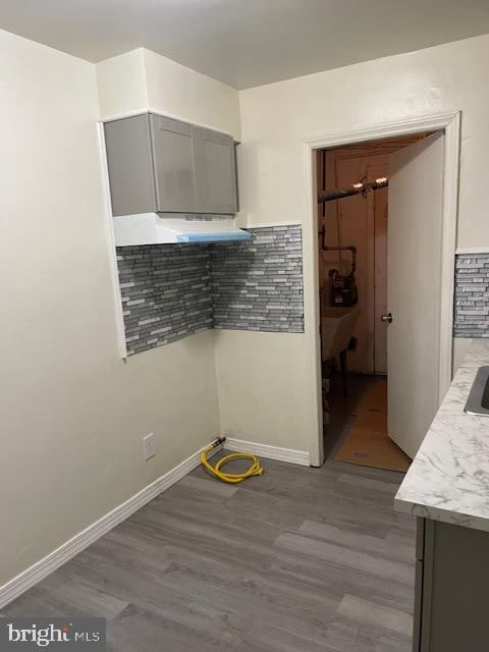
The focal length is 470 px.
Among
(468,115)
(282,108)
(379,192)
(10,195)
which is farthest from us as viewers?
(379,192)

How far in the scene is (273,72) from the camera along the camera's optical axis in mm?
2527

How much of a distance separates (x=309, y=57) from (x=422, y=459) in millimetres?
2022

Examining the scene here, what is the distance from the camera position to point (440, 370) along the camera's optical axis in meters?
2.53

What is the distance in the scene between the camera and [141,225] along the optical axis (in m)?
2.25

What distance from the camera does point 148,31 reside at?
76.1 inches

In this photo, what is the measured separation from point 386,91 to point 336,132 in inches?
12.4

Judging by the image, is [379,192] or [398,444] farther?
[379,192]

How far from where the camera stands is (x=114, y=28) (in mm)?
1883

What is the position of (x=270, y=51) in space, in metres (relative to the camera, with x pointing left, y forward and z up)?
(-0.12, 2.23, 1.31)

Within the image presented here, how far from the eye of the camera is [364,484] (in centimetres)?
274

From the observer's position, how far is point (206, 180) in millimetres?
2504

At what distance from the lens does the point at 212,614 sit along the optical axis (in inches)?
72.7

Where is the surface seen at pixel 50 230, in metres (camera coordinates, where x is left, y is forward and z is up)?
(0.86, 2.07, 0.42)

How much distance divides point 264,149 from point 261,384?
147 centimetres

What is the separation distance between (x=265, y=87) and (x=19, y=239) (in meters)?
1.67

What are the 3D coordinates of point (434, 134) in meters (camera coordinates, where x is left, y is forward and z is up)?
(-1.00, 2.45, 1.00)

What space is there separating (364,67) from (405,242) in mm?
998

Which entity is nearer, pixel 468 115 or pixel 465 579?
pixel 465 579

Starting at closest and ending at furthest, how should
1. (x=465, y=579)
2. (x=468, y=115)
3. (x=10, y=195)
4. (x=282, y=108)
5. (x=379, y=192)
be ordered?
(x=465, y=579) → (x=10, y=195) → (x=468, y=115) → (x=282, y=108) → (x=379, y=192)

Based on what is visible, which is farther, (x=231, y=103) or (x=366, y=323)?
(x=366, y=323)

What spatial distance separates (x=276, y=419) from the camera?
3.07m

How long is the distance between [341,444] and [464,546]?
222 centimetres
